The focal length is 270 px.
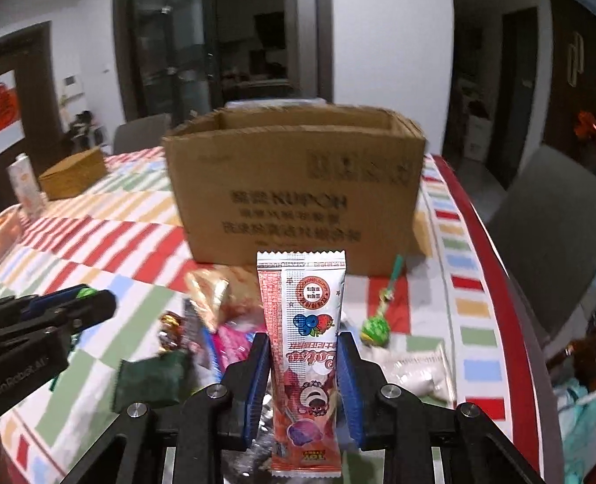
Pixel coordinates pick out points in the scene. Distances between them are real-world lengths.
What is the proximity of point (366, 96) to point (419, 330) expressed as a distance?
1.321 meters

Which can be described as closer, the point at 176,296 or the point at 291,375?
the point at 291,375

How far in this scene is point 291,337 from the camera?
11.0cm

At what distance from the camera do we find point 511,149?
212.4 centimetres

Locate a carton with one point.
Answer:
(27,185)

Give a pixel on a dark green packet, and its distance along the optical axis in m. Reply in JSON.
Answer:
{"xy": [150, 380], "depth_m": 0.167}

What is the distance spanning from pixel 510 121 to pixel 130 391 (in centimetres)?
349.4

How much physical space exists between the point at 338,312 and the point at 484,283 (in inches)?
9.64

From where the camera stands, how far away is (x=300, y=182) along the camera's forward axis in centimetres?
21.9

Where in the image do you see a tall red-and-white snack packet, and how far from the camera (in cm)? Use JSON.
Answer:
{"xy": [302, 343], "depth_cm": 11.0}

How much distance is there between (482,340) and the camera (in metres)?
0.200

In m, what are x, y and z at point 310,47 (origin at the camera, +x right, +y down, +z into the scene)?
(0.061, -1.104, 1.239)

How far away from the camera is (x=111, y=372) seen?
0.187 metres

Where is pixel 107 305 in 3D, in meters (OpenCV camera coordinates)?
(-0.116, 0.036, 0.132)

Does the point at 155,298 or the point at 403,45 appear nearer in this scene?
the point at 155,298

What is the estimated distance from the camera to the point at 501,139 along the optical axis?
7.839 feet

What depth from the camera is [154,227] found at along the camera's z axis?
0.383 m

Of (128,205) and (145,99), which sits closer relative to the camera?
(128,205)

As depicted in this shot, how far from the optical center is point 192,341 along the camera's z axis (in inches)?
7.79

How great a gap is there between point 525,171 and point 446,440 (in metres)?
0.812
